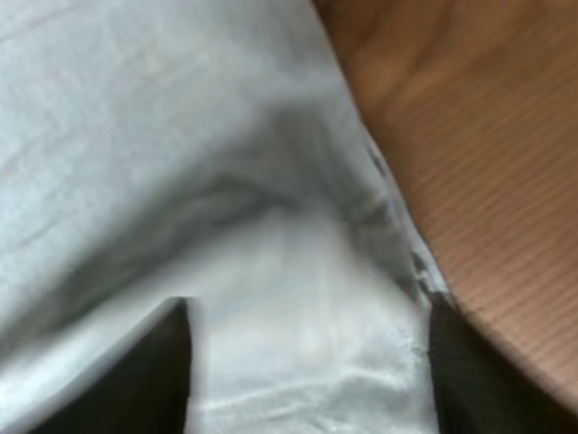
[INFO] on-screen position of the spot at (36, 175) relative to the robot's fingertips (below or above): above
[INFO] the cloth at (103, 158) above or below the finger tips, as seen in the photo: above
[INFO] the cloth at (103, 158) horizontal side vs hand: left
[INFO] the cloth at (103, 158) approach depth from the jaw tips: 13 cm
